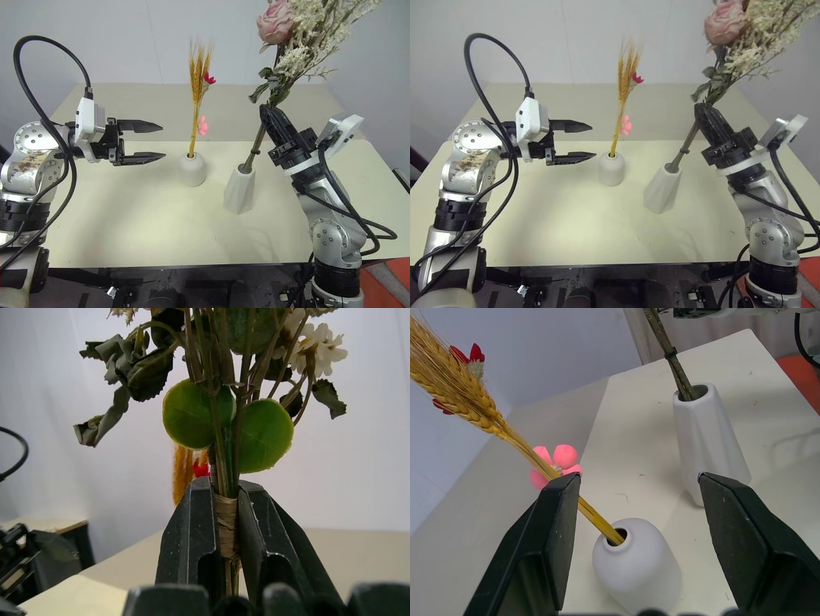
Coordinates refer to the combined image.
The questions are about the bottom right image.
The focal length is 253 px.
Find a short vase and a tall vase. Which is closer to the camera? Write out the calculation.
Short vase: at (635, 564), depth ≈ 21.7 cm
Tall vase: at (707, 439), depth ≈ 26.2 cm
Compare the depths: 21.7 < 26.2
Closer: short vase
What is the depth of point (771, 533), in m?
0.06
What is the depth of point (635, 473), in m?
0.43
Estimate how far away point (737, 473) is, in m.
0.30
